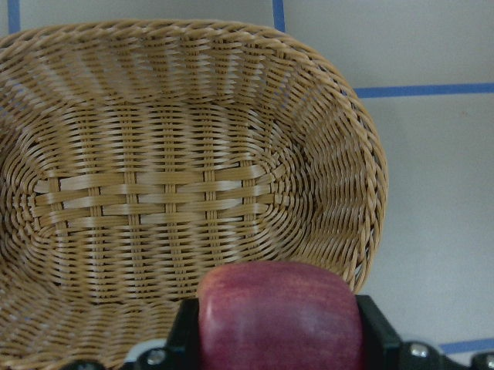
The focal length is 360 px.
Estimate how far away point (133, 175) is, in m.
0.302
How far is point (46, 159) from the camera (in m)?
0.297
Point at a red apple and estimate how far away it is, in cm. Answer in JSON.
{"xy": [272, 315], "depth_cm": 12.9}
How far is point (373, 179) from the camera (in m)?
0.262
